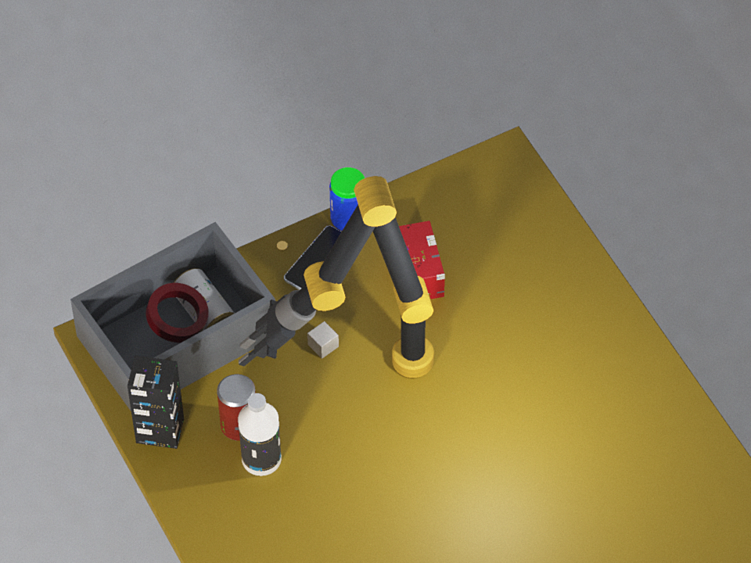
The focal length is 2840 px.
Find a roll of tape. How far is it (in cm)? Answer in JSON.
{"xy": [185, 295], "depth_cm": 503.5}
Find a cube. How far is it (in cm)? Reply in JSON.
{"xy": [322, 339], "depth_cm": 504.1}
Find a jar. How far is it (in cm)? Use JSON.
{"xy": [343, 195], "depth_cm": 512.4}
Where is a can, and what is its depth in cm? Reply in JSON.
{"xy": [233, 402], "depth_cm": 487.2}
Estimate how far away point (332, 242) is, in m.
5.197
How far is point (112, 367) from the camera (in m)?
4.970
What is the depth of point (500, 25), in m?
6.455
